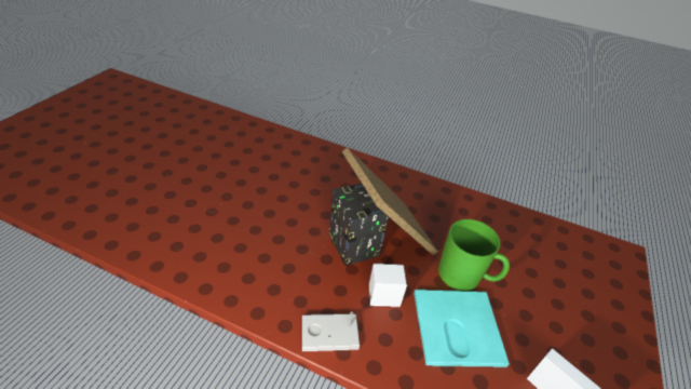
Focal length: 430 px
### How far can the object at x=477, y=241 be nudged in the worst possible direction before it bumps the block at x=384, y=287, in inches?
3.4 inches

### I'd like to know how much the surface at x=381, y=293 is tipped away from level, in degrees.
90°

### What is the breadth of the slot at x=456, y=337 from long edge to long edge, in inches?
1.4 inches

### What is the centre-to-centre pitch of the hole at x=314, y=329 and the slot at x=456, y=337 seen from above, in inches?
9.2 inches

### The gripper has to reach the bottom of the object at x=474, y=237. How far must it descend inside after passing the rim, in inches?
3.8 inches

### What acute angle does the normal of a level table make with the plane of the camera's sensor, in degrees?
42°

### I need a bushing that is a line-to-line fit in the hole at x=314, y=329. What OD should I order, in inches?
0.9 inches

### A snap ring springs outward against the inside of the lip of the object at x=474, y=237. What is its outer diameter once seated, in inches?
3.3 inches

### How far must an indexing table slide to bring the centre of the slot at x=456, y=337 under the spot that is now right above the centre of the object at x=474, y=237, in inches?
5.8 inches

